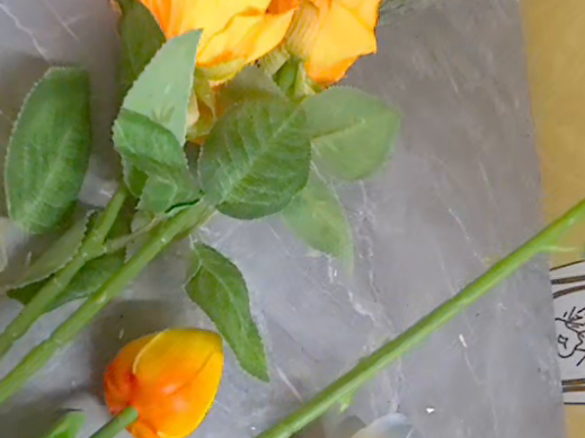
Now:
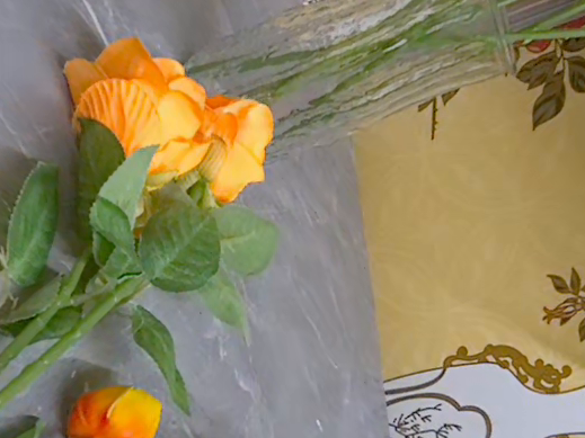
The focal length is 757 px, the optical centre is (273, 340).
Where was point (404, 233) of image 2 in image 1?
[583, 86]
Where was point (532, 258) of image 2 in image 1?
out of view
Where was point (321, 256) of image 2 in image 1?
[471, 128]
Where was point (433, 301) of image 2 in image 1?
out of view
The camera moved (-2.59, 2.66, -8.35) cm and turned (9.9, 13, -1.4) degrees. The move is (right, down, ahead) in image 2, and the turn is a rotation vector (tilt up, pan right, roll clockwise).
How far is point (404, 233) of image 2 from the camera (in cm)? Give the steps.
Same point in image 1: (583, 86)
Lens distortion: small, but non-square pixels can throw off triangulation
Estimated depth ≈ 87.3 cm
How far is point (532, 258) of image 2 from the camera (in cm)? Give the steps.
Same point in image 1: out of view, so can't triangulate
Estimated depth ≈ 80.4 cm
